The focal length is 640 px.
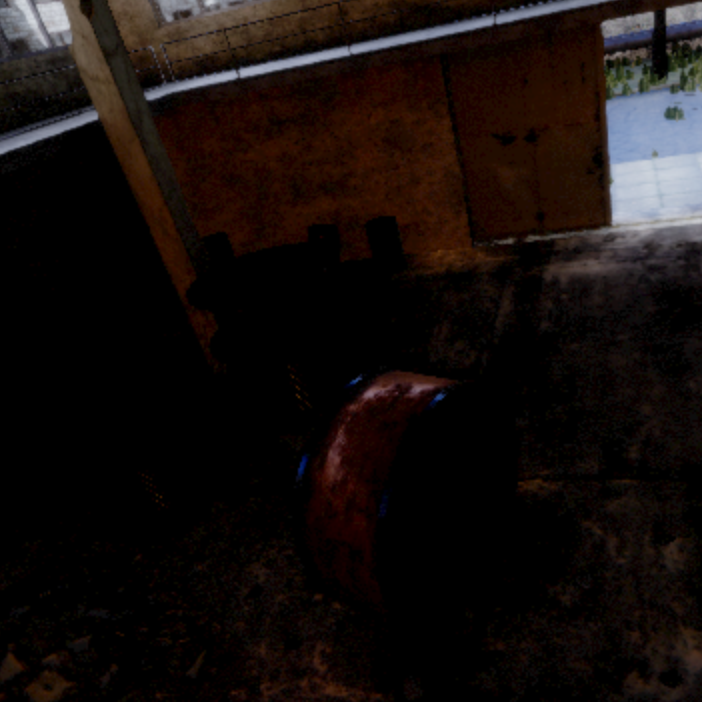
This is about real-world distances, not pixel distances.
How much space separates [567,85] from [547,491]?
793 cm

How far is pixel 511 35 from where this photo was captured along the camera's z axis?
8688mm

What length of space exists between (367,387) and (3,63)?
30.5 feet

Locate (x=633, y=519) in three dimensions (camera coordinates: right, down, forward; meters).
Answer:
(2.75, 1.63, 5.84)

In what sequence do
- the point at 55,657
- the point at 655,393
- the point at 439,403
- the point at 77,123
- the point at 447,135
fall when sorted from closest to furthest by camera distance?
the point at 439,403
the point at 55,657
the point at 655,393
the point at 77,123
the point at 447,135

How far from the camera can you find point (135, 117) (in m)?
9.03

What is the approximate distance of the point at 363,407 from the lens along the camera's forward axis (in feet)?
16.6

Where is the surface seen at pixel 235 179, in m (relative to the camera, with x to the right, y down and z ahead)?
(-2.33, -3.58, 14.04)

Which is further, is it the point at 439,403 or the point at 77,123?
the point at 77,123

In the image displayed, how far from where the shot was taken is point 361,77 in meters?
12.0

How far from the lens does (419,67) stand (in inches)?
456

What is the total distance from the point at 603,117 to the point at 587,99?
43cm

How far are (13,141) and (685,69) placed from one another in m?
25.8

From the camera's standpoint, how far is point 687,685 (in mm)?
4371

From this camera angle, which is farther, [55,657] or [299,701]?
[55,657]

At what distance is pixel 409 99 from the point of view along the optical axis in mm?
11938

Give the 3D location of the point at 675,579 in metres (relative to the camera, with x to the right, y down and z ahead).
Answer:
(2.81, 1.98, 5.15)

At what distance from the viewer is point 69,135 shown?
877 cm

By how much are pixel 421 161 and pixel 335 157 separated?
1.75 m

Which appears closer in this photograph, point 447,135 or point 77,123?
point 77,123

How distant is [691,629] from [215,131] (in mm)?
12333

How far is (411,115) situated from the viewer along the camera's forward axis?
1208 centimetres

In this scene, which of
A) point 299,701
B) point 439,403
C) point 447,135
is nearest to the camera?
point 439,403
